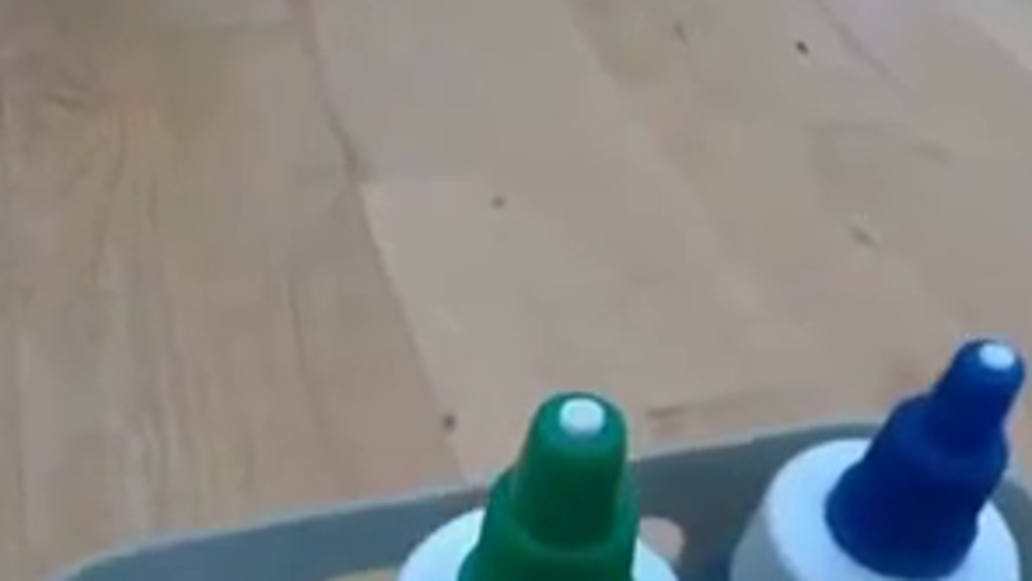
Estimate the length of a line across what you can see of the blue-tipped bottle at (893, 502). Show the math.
Real span ~ 2.5 cm
Endpoints: (807, 454), (1021, 574)
Span in the image = sqrt((1021 - 807)**2 + (574 - 454)**2) = 245 px
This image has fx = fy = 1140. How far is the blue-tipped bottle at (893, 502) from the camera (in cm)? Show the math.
Depth = focal length * real span / span in the image = 1140 * 2.5 / 245 = 11.6 cm
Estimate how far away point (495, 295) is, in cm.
29.1
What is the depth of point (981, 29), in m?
0.39
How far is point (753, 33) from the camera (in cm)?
38.4
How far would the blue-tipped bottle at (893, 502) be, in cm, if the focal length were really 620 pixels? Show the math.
Depth = focal length * real span / span in the image = 620 * 2.5 / 245 = 6.3 cm
